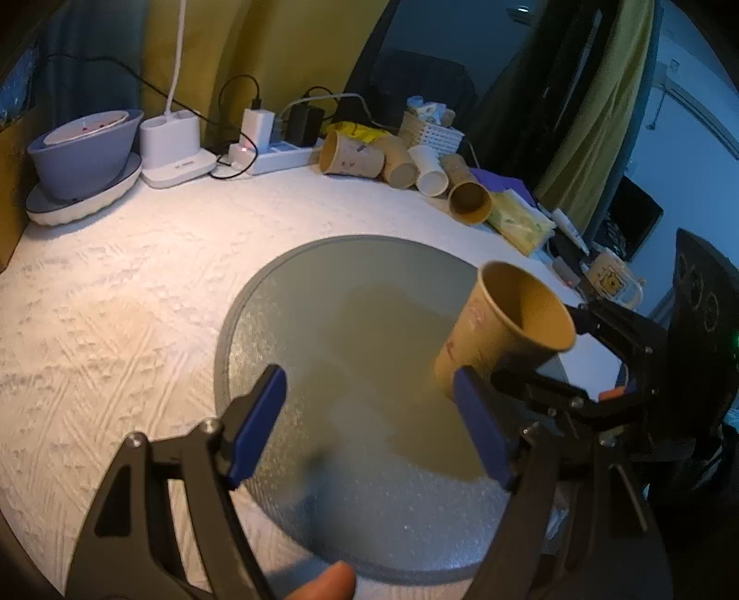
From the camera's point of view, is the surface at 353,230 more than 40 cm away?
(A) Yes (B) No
B
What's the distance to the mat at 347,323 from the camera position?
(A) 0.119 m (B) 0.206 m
B
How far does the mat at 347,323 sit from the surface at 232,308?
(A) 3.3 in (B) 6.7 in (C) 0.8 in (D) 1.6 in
A
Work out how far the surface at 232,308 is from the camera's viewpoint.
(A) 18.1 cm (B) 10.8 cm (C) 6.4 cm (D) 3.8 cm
A
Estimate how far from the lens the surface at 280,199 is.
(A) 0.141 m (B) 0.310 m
B
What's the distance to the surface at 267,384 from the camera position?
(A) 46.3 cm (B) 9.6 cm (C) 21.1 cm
B
